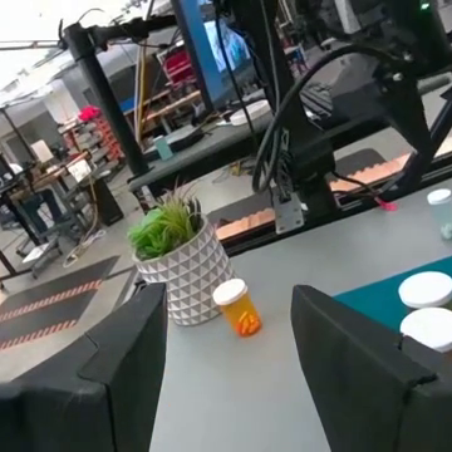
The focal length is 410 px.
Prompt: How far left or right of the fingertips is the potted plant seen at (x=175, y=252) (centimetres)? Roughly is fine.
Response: About 4 centimetres left.

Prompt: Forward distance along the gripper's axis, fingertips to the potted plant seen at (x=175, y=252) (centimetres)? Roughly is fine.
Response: Estimated 42 centimetres.

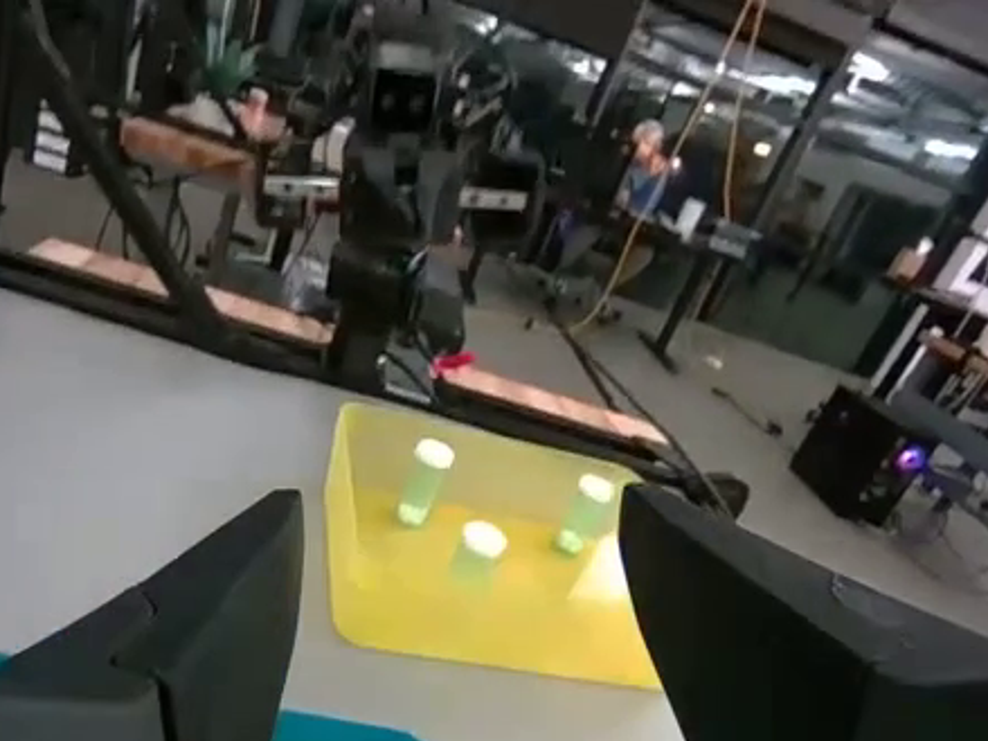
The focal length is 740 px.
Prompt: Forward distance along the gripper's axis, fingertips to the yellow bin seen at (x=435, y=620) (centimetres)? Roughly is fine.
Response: Estimated 25 centimetres.

